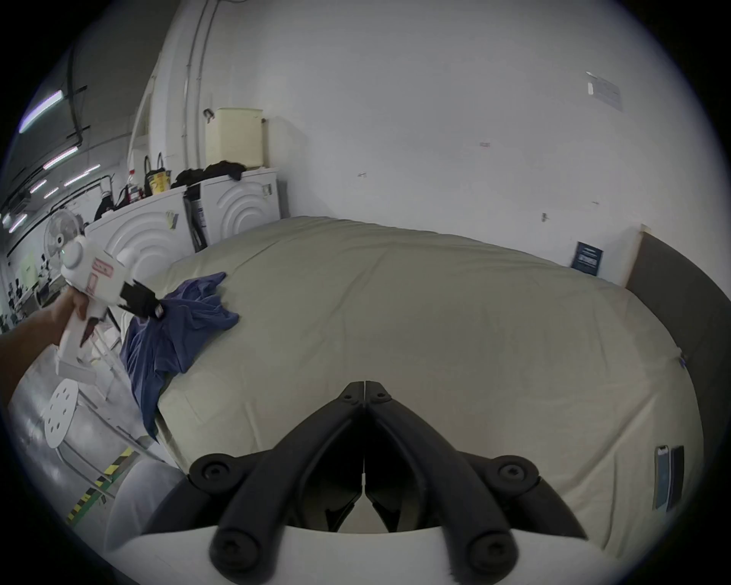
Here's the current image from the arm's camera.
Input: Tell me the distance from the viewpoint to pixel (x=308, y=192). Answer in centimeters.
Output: 133.7
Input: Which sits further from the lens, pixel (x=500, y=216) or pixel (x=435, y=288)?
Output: pixel (x=500, y=216)
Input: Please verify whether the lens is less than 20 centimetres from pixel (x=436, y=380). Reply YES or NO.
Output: NO.
